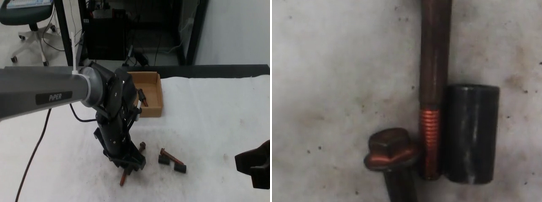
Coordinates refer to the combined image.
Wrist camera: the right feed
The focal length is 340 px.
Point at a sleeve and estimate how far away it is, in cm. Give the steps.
Pixel: (471, 134)
Edges: (465, 182), (472, 84)
Apparent size = √((472 - 465)² + (182 - 84)²) = 98 px
True size ≈ 3.4 cm
Distance from the camera = focal length × true size / apparent size = 340 × 3.4 / 98 = 11.8 cm
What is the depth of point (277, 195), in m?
0.124
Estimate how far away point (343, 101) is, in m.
0.120
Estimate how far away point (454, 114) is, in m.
0.115
